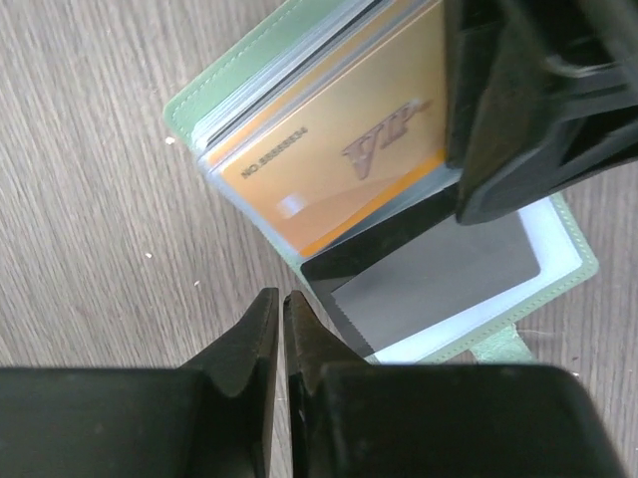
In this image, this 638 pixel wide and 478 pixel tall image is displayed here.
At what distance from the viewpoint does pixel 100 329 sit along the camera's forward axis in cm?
18.8

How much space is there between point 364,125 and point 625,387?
185 millimetres

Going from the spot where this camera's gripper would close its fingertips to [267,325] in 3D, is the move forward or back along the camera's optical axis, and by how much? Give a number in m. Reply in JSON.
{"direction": "back", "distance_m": 0.044}

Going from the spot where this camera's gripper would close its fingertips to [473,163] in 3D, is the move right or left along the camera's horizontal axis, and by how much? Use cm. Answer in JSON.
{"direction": "right", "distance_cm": 5.7}

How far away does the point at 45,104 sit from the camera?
0.509ft

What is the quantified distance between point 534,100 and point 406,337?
0.13 metres

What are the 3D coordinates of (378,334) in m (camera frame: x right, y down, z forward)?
(0.025, 0.041, 0.188)

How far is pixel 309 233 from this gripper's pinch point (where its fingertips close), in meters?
0.03

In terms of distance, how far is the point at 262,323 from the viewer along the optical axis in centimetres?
10.4

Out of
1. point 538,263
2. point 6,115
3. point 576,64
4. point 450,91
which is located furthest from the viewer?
point 538,263

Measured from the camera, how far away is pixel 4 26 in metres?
0.14

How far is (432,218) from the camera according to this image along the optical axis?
0.561ft

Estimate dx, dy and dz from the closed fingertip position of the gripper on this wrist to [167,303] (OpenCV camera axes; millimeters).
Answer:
(-52, 8, 37)

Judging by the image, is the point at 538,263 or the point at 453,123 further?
the point at 538,263

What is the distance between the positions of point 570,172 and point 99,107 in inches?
6.24

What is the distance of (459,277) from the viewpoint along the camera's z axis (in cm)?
18.5

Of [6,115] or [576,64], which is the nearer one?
[576,64]

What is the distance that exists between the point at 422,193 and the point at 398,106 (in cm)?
3.7

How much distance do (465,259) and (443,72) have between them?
76 millimetres

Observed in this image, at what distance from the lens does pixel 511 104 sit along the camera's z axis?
89mm

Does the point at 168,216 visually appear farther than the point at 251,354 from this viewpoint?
Yes

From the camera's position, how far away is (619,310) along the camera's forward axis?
201 mm

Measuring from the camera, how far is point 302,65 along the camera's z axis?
138 millimetres

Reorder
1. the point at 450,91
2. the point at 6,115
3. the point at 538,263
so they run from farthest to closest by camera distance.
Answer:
1. the point at 538,263
2. the point at 6,115
3. the point at 450,91

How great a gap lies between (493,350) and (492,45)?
0.459 ft

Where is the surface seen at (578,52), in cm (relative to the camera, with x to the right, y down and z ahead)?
(4.1, -3.0, 7.1)

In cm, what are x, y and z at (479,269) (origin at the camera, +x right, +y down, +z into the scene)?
(6.7, 1.3, 18.5)
